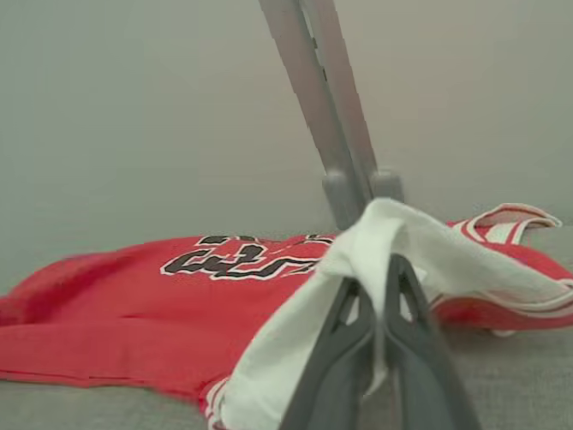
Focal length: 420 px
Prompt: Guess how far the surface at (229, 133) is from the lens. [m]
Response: 0.567 metres

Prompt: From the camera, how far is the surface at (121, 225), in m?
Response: 0.746 metres

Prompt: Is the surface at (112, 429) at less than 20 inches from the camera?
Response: yes

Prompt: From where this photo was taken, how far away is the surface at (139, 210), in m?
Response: 0.709 metres

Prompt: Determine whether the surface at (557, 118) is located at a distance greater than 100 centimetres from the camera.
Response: no

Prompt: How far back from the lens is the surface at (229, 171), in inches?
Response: 24.0 inches

